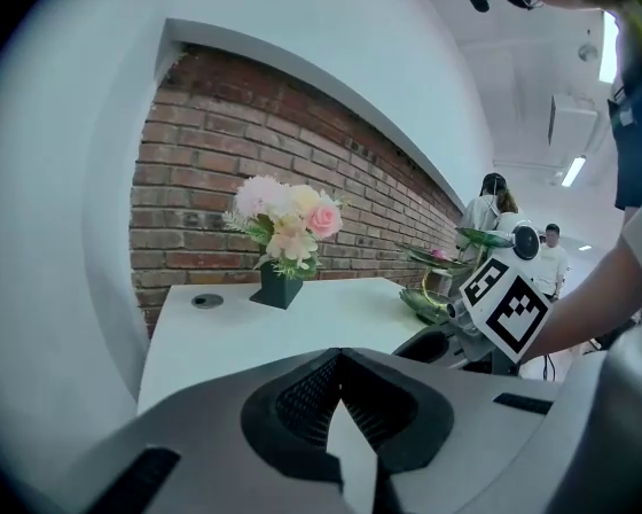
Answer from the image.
I need to know if the spot at pixel <459, 352> is closer than 0.1 m to the camera. Yes or no?
=> no
camera to the spot at pixel <237, 298> distance pls
=> about 0.380 m
Depth to the spot at pixel <322, 333>, please.
=> about 0.310 m
The spot at pixel <461, 208> is how far from the camera?
=> about 1.418 m
Please tell me the depth of the spot at pixel <181, 202> as seen from the camera.
=> about 0.414 m
Order the spot at pixel <421, 327> and the spot at pixel <401, 264> by distance to the camera: which is closest?
=> the spot at pixel <421, 327>
